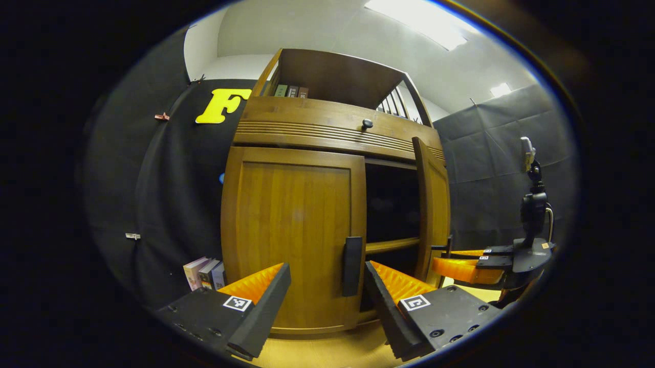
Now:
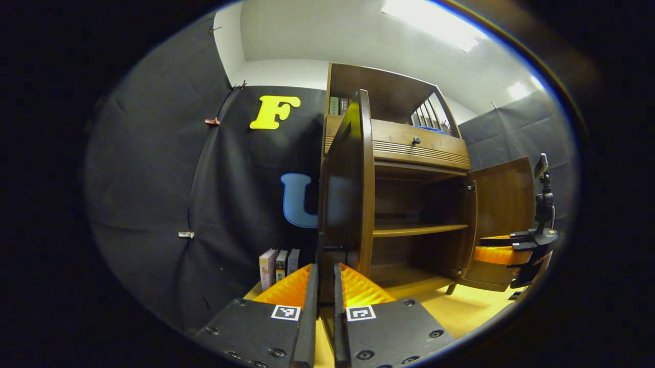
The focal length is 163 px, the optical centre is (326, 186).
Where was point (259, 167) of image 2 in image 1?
[198, 165]
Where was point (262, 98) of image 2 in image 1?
[214, 91]
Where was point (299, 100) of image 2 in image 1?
[250, 92]
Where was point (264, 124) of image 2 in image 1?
[210, 119]
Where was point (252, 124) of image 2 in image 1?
[197, 119]
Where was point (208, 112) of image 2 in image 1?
[160, 107]
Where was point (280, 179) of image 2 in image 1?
[218, 178]
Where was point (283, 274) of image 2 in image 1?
[210, 286]
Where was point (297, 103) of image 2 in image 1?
[247, 95]
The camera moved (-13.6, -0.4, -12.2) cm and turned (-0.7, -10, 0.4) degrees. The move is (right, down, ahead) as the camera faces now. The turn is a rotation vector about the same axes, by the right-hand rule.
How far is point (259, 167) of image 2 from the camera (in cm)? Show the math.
Same point in image 1: (198, 165)
Lens distortion: too large to triangulate
Estimated depth: about 80.8 cm
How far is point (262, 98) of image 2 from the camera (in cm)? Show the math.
Same point in image 1: (214, 91)
Lens distortion: too large to triangulate
Estimated depth: about 88.5 cm
